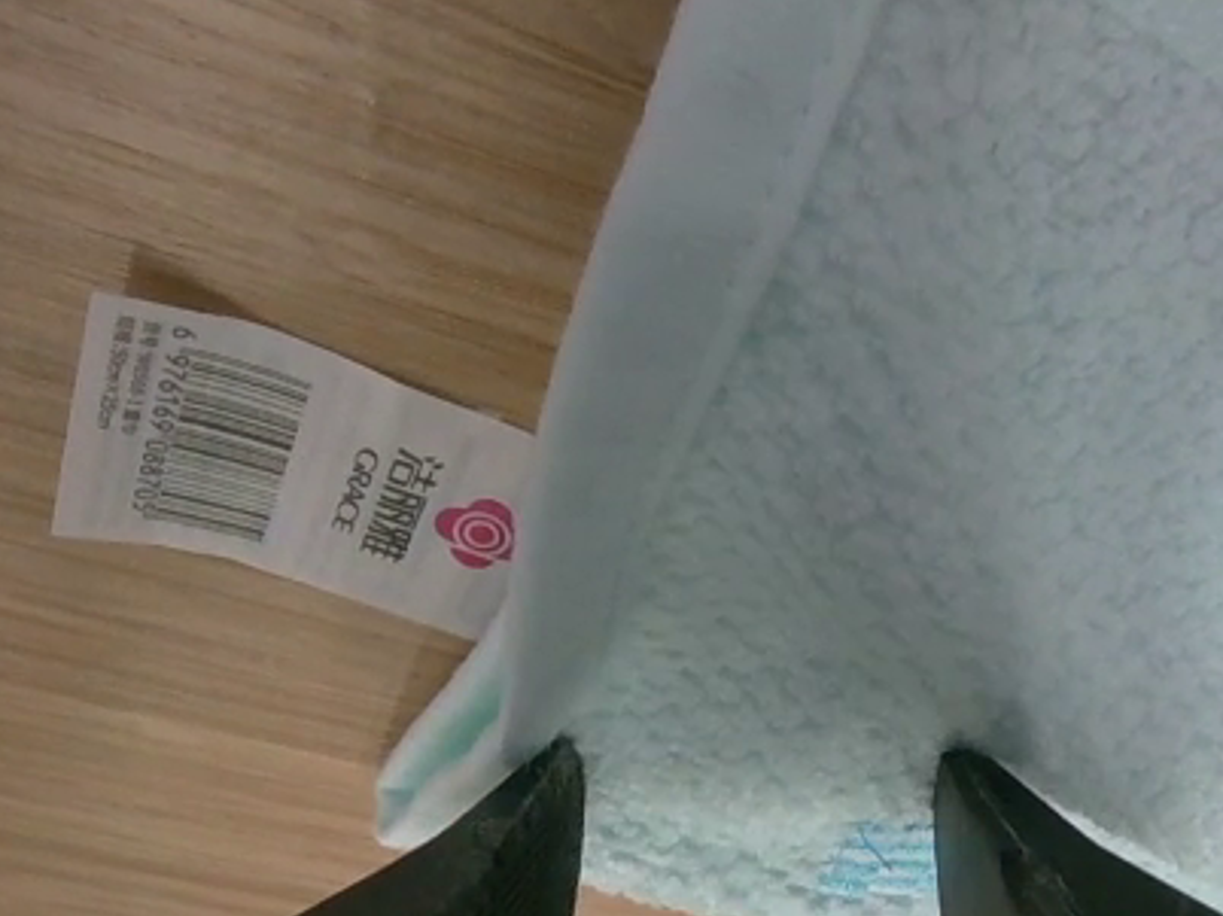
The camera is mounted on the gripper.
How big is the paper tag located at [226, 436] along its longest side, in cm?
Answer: 4.3
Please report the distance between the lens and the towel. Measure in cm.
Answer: 11.4
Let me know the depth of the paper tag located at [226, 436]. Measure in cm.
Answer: 11.8
